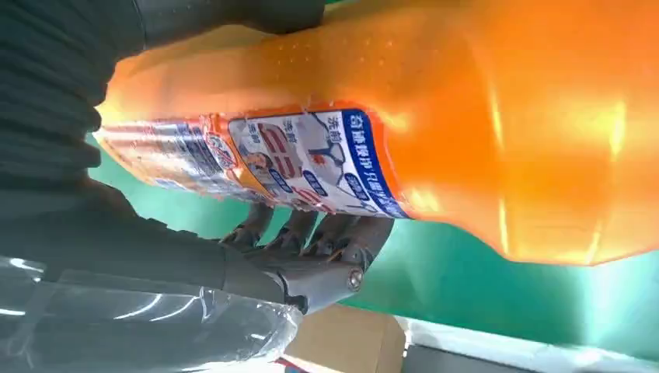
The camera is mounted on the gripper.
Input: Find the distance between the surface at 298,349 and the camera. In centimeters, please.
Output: approx. 64 centimeters
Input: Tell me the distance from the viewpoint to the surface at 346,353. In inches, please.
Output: approx. 24 inches
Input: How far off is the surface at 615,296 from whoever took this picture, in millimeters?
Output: approx. 321 millimeters
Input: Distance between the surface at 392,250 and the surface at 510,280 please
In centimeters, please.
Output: approx. 13 centimeters
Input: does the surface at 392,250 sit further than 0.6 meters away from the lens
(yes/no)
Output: no
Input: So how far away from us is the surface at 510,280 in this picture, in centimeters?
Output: approx. 35 centimeters
